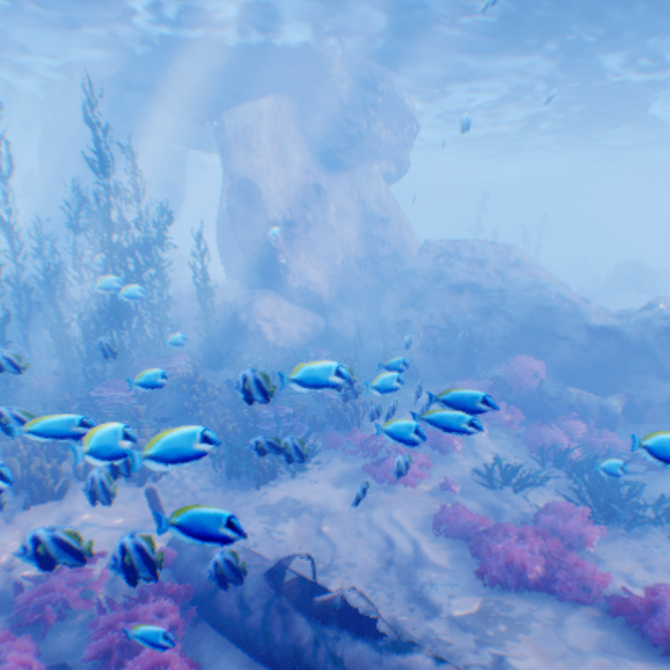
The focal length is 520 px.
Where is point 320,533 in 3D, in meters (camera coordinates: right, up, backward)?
(-0.27, -4.03, -10.12)

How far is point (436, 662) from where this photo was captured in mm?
5262

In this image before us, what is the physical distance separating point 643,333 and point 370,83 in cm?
1567

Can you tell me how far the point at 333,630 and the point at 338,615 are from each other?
66cm

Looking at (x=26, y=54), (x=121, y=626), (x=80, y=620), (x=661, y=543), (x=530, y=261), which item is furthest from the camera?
(x=26, y=54)

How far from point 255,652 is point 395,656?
7.64 feet

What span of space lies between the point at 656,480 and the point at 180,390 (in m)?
12.7

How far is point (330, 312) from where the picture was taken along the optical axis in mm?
21551

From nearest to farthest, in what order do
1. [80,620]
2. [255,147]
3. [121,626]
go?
[121,626]
[80,620]
[255,147]

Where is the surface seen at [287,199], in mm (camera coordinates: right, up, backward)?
(-1720, 5130, -21629)

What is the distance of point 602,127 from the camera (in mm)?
33766

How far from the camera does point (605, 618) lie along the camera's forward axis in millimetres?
6701

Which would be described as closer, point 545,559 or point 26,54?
point 545,559

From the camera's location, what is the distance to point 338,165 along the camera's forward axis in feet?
78.2

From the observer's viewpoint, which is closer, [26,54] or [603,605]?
[603,605]

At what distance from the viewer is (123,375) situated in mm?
15110

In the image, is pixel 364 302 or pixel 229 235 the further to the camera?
pixel 229 235

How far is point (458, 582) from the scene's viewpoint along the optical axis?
324 inches

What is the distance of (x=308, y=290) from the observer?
2145 centimetres

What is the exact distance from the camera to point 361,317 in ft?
74.1

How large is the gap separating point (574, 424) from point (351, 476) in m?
6.75

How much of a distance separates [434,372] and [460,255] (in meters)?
6.08

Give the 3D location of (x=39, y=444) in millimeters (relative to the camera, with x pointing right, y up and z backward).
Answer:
(-6353, -2468, -11837)
